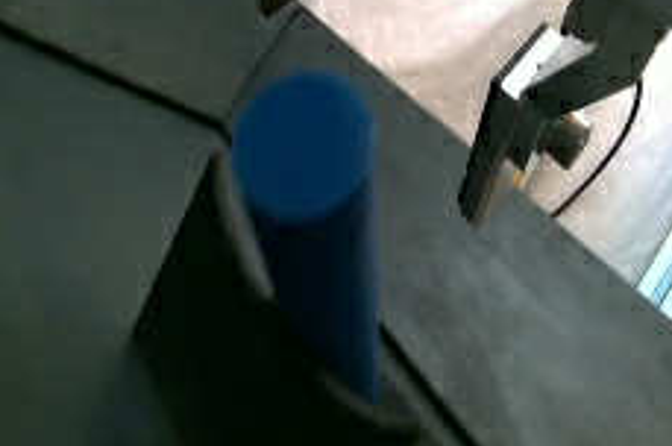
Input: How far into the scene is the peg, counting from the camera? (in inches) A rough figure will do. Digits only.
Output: 5
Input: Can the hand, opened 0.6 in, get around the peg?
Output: No.
